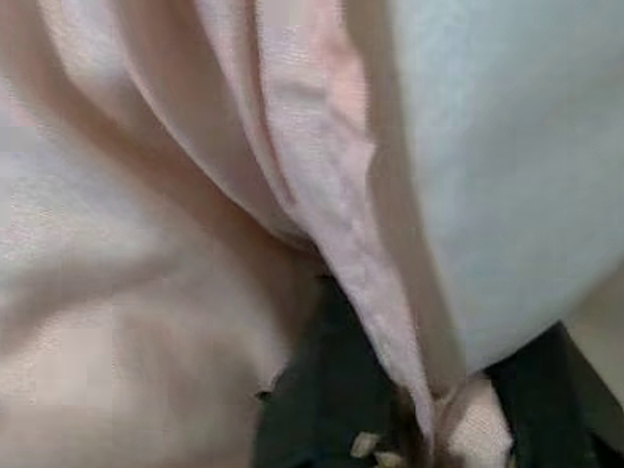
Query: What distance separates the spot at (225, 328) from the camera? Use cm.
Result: 9.3 centimeters
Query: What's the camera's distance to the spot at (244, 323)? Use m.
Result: 0.093 meters
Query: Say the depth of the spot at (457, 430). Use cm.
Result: 7.2 centimeters
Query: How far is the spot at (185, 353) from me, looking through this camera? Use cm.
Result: 9.2 centimeters
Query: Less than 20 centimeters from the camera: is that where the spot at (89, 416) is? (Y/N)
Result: Y
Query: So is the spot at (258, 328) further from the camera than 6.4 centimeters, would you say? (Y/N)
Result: Y
